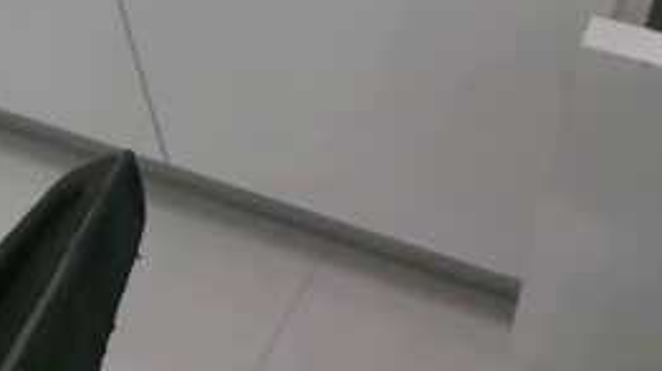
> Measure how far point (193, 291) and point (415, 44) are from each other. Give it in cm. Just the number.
38.9
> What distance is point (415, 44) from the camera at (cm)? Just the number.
58.9
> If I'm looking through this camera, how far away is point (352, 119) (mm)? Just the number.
667
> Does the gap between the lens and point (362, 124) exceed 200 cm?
Nope
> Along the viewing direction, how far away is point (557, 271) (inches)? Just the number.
14.5
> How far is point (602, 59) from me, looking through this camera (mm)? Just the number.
281
